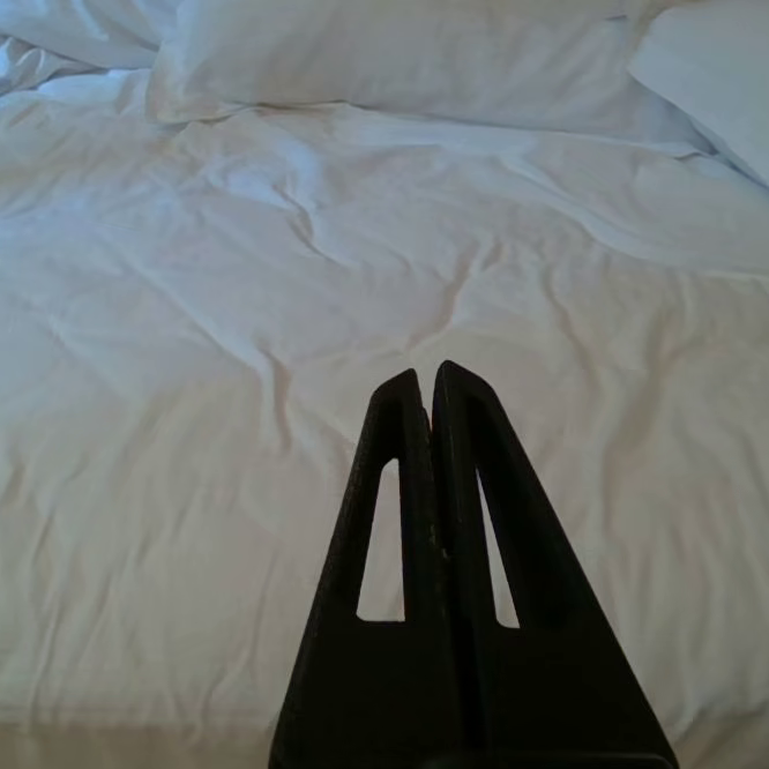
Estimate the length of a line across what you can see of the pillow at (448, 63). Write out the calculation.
Real size ≈ 64.1 cm
Endpoints: (160, 53), (624, 70)
Size in the image = √((624 − 160)² + (70 − 53)²) = 464 px
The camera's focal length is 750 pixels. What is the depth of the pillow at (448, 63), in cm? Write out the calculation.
Depth = focal length × real size / size in the image = 750 × 64.1 / 464 = 103.6 cm
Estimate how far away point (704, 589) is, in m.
0.47
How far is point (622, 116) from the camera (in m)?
0.94
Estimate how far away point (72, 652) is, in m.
0.47
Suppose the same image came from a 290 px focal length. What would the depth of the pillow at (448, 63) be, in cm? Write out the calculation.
Depth = focal length × real size / size in the image = 290 × 64.1 / 464 = 40.1 cm
